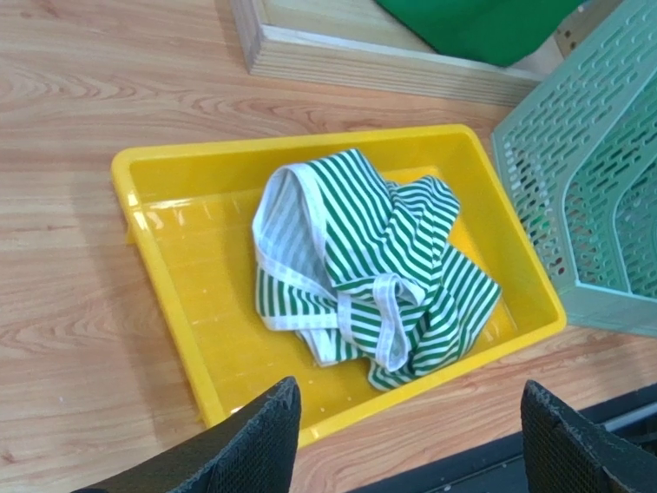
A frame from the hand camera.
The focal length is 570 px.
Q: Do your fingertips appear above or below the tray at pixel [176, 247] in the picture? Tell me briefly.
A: In the picture, the fingertips are below the tray at pixel [176, 247].
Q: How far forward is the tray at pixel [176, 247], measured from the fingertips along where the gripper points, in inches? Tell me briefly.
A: 10.1 in or so.
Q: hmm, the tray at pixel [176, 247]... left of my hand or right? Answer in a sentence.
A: The answer is left.
